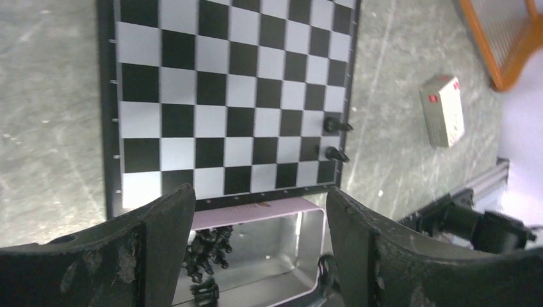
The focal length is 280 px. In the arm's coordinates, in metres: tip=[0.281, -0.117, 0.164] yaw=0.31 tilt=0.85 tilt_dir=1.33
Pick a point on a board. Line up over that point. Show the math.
Board: pixel (226, 70)
Where the gripper would land: (190, 148)
Error right in the picture ≈ 0.038 m
Error up in the picture ≈ 0.075 m
Picture right, in the arm's axes = (cos(yaw), sin(yaw)) = (cos(0.31), sin(0.31)) = (0.952, 0.305)
Picture up, in the arm's axes = (-sin(yaw), cos(yaw)) = (-0.305, 0.952)
Move = error right × picture right + error up × picture up = 0.038 × (0.952, 0.305) + 0.075 × (-0.305, 0.952) = (0.013, 0.083) m
Target = tip + move = (0.281, -0.117) + (0.013, 0.083) = (0.294, -0.034) m
Length of the move = √(0.013² + 0.083²) = 0.084 m
Lined up before the move (within 0.02 m)? 0.084 ≥ 0.02, so no
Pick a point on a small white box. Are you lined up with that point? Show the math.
Small white box: pixel (440, 89)
Where the gripper would land: (190, 148)
Error right in the picture ≈ 0.393 m
Error up in the picture ≈ 0.067 m
Picture right, in the arm's axes = (cos(yaw), sin(yaw)) = (cos(0.31), sin(0.31)) = (0.952, 0.305)
Picture up, in the arm's axes = (-sin(yaw), cos(yaw)) = (-0.305, 0.952)
Move = error right × picture right + error up × picture up = 0.393 × (0.952, 0.305) + 0.067 × (-0.305, 0.952) = (0.354, 0.184) m
Target = tip + move = (0.281, -0.117) + (0.354, 0.184) = (0.635, 0.067) m
Length of the move = √(0.354² + 0.184²) = 0.399 m
Lined up (within 0.02 m)? 0.399 ≥ 0.02, so no
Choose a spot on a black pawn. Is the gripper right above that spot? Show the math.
Black pawn: pixel (334, 155)
Where the gripper would land: (190, 148)
Error right in the picture ≈ 0.179 m
Error up in the picture ≈ -0.021 m
Picture right, in the arm's axes = (cos(yaw), sin(yaw)) = (cos(0.31), sin(0.31)) = (0.952, 0.305)
Picture up, in the arm's axes = (-sin(yaw), cos(yaw)) = (-0.305, 0.952)
Move = error right × picture right + error up × picture up = 0.179 × (0.952, 0.305) + (-0.021) × (-0.305, 0.952) = (0.177, 0.035) m
Target = tip + move = (0.281, -0.117) + (0.177, 0.035) = (0.458, -0.082) m
Length of the move = √(0.177² + 0.035²) = 0.180 m
Lined up (within 0.02 m)? 0.180 ≥ 0.02, so no
